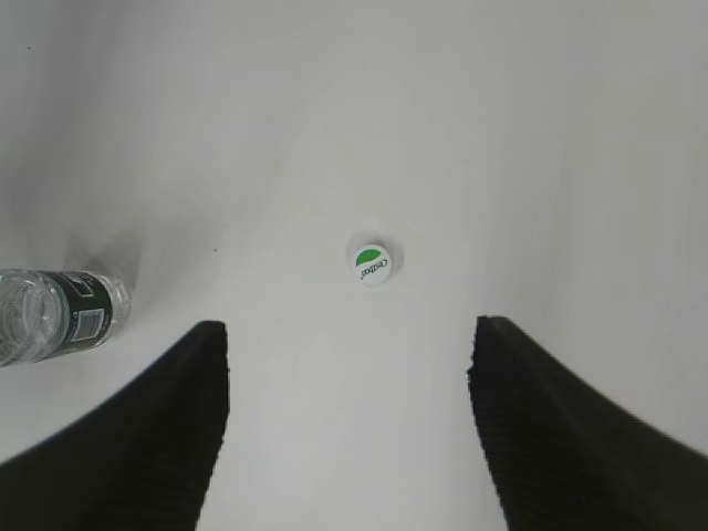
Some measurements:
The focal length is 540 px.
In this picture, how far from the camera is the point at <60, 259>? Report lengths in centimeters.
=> 43.3 centimetres
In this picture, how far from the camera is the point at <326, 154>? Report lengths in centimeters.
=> 42.1 centimetres
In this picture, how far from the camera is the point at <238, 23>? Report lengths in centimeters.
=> 42.8 centimetres
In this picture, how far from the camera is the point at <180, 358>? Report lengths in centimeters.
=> 9.7 centimetres
